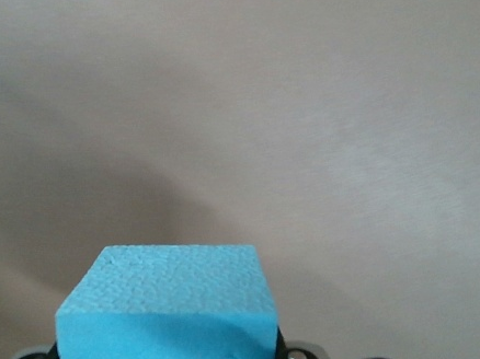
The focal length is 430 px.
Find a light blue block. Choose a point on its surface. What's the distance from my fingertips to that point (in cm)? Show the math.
Where the fingertips would meet: at (176, 315), depth ≈ 16.4 cm
Light blue block: at (166, 329), depth ≈ 10.7 cm
Ahead = object depth - fingertip depth = 10.7 - 16.4 = -5.7 cm
Right of the fingertips ≈ 0.1 cm
Down from the fingertips ≈ -1.7 cm
Distance = √(ahead² + right² + down²) = √((-5.7)² + 0.1² + (-1.7)²) = 5.9 cm
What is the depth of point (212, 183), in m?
0.225
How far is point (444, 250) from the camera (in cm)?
22.3
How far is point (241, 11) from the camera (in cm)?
21.5
